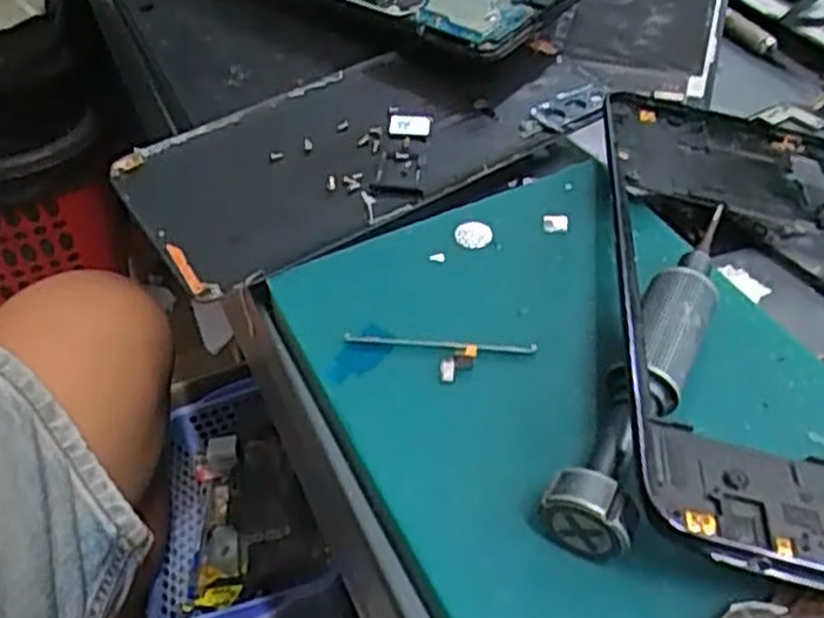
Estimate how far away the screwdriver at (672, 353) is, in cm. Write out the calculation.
Opposite edges: (719, 203), (594, 560)
True size parallel to the image plane ≈ 8.4 cm
Apparent size = √((719 − 594)² + (560 − 203)²) = 378 px
Focal length ≈ 840 px
Depth = focal length × true size / apparent size = 840 × 8.4 / 378 = 18.7 cm
